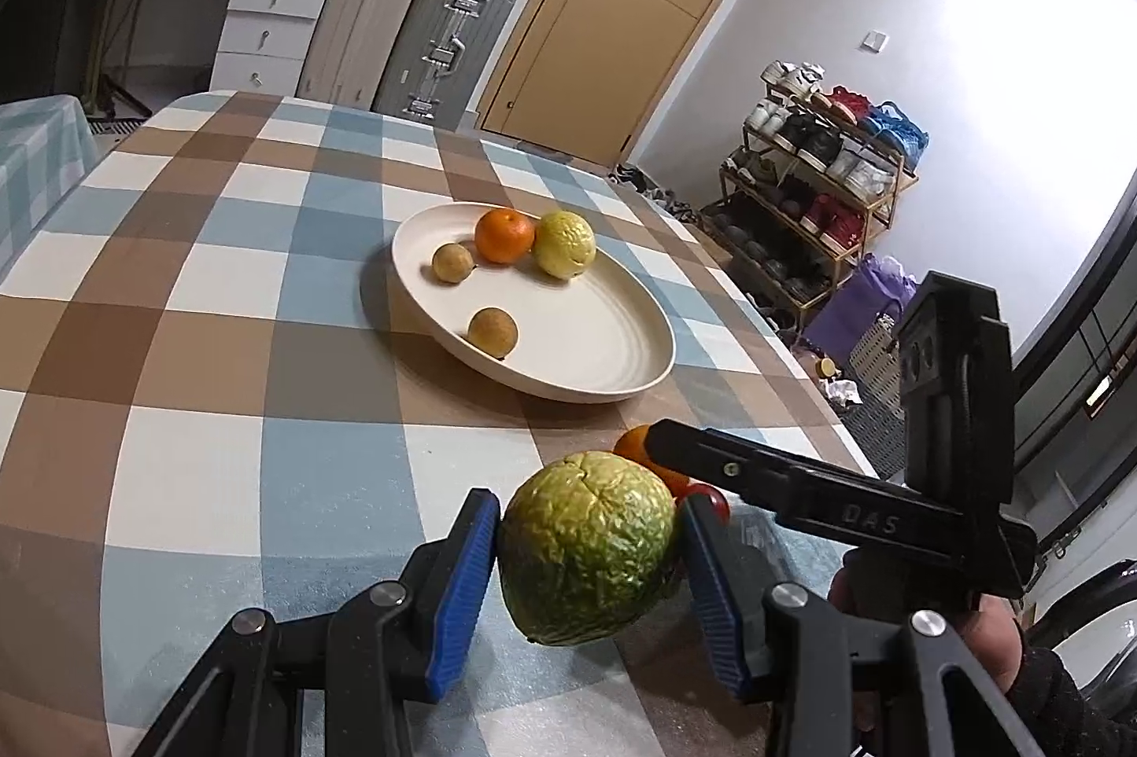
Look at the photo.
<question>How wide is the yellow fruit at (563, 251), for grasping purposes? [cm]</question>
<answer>4.5 centimetres</answer>
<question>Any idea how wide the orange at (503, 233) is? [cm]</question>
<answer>4.3 centimetres</answer>
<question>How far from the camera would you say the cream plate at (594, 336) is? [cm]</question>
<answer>33.8 centimetres</answer>
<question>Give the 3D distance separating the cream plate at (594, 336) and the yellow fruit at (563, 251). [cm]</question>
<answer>6.6 centimetres</answer>
